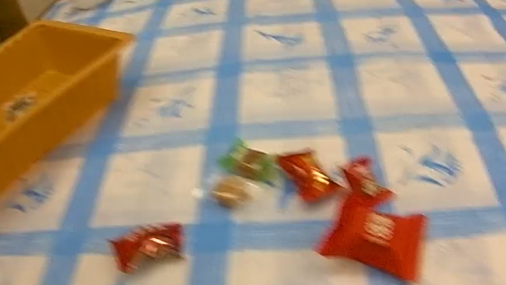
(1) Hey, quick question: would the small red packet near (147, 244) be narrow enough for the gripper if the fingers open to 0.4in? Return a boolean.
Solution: false
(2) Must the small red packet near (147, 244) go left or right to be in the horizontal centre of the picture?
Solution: right
